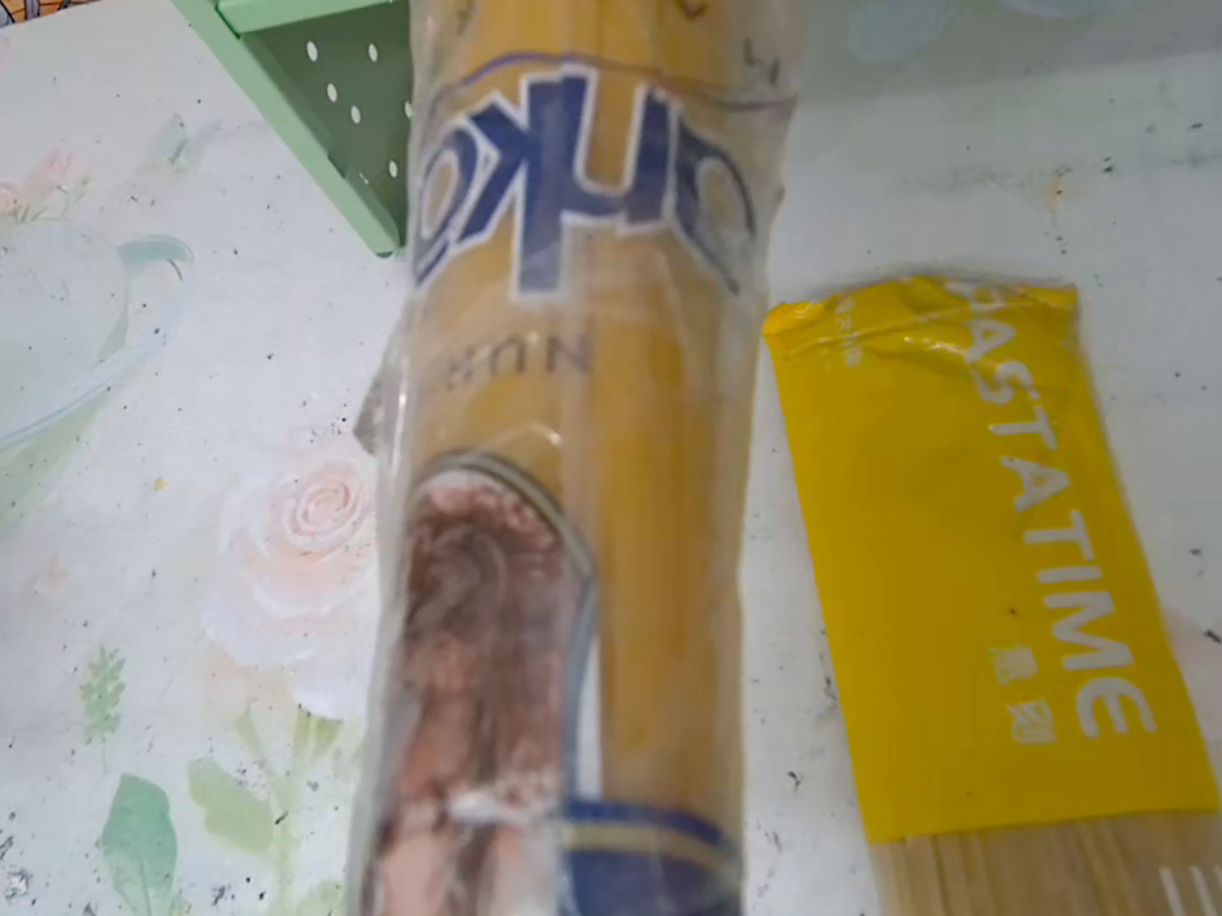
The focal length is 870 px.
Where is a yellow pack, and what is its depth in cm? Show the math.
Pixel: (1018, 714)
Opposite edges: (933, 276), (1044, 821)
Size in the image = sqrt((1044 - 933)^2 + (821 - 276)^2) = 556 px
True size ≈ 14.1 cm
Depth = focal length * true size / size in the image = 870 * 14.1 / 556 = 22.1 cm
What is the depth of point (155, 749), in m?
0.324
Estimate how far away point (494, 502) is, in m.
0.073
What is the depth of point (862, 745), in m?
0.225
